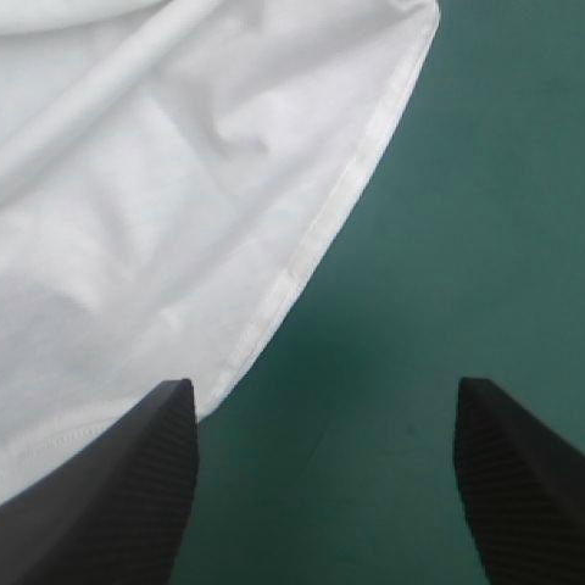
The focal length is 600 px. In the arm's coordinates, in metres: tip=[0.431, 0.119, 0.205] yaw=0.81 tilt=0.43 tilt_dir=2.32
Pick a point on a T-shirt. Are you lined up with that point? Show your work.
T-shirt: at (111, 244)
Where the gripper would land: (308, 364)
Gap right in the image ≈ -0.077 m
Gap up in the image ≈ 0.046 m
Image right, in the arm's axes = (cos(yaw), sin(yaw)) = (cos(0.81), sin(0.81)) = (0.689, 0.724)
Image up, in the arm's axes = (-sin(yaw), cos(yaw)) = (-0.724, 0.689)
Move = gap right · image right + gap up · image up = -0.077 · (0.689, 0.724) + 0.046 · (-0.724, 0.689) = (-0.086, -0.024) m
Goal = tip + move = (0.431, 0.119) + (-0.086, -0.024) = (0.345, 0.095) m
Distance to move = √((-0.086)² + (-0.024)²) = 0.089 m
Lined up (within 0.02 m)? 0.089 ≥ 0.02, so no
